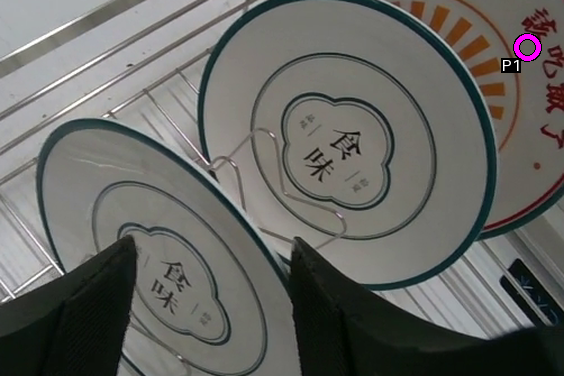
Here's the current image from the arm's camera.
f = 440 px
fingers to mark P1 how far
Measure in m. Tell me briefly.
Mark P1 is located 0.179 m from the end effector's fingertips.
